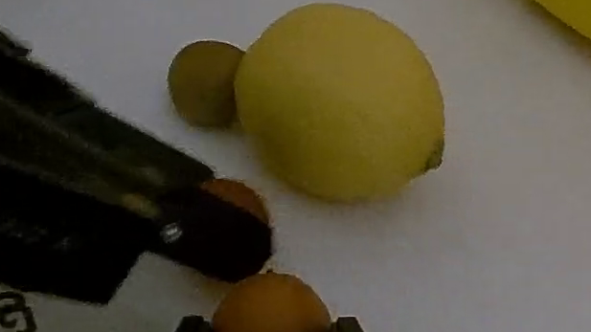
If the robot visits the large yellow lemon @ (339, 99) first and then the small green-brown round fruit @ (207, 82), which way does it travel between them, right or left? Answer: left
In the camera image, which way should you not move to go from the large yellow lemon @ (339, 99) toward the small green-brown round fruit @ (207, 82), right or left? Answer: right
